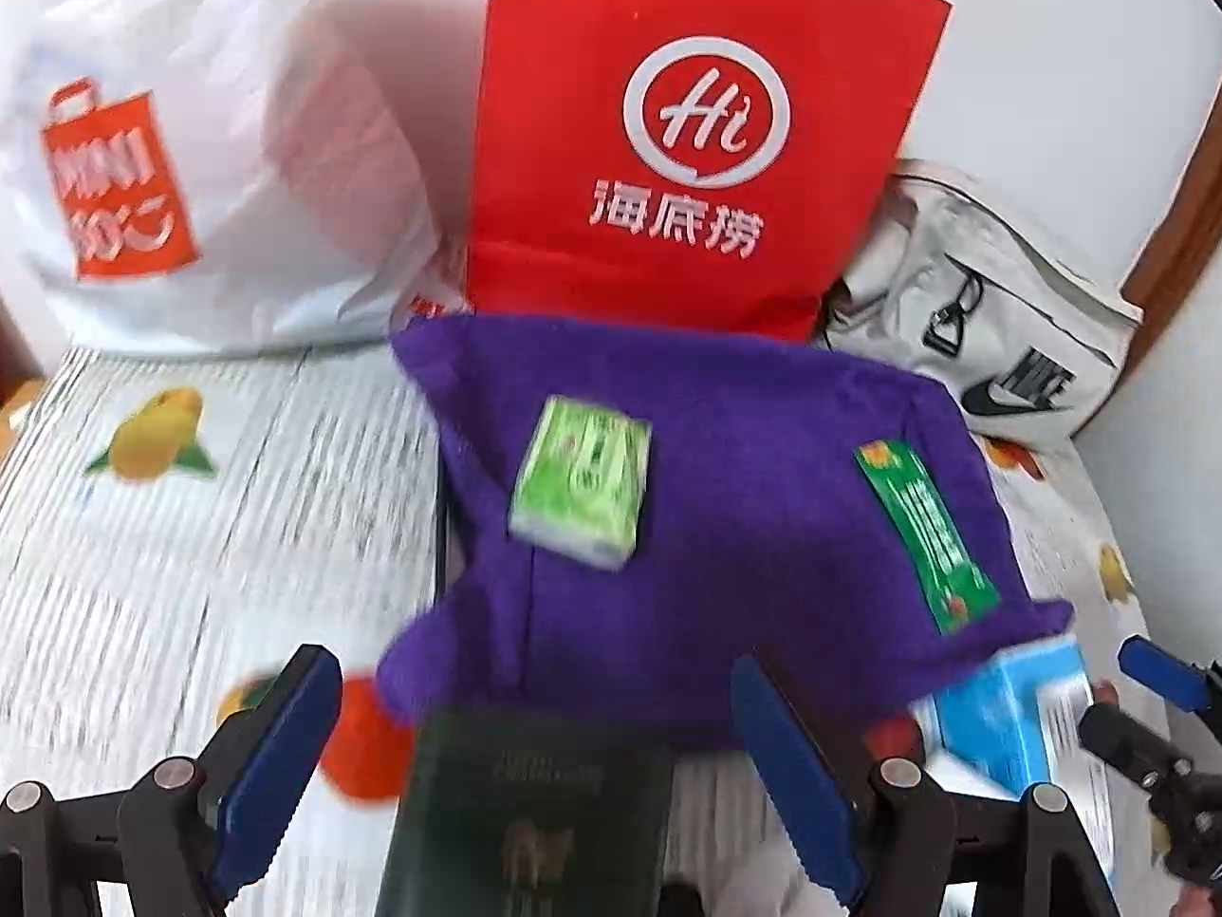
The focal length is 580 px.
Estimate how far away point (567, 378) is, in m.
0.306
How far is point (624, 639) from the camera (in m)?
0.240
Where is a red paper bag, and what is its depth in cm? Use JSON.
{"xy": [690, 115], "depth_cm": 23.6}
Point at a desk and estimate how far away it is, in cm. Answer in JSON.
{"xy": [166, 559], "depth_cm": 22.7}
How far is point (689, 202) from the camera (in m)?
0.277
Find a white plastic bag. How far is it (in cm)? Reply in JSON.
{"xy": [186, 122], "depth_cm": 15.9}
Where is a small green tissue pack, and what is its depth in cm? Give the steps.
Location: (582, 482)
Edges: (520, 466), (643, 498)
Span in the image = √((643 − 520)² + (498 − 466)²) = 127 px
Real span ≈ 5.4 cm
Distance from the camera = focal length × real span ÷ span in the image = 580 × 5.4 ÷ 127 = 24.7 cm
